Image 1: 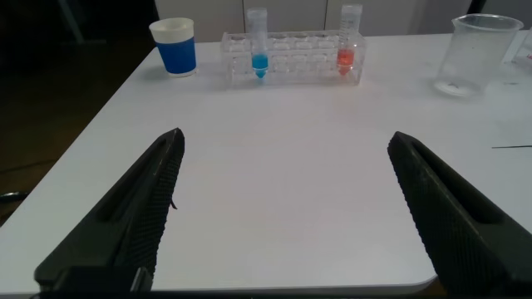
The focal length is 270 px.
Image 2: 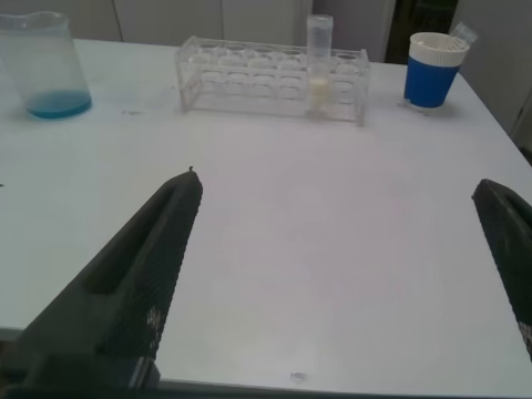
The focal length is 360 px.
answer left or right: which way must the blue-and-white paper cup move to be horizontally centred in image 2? left
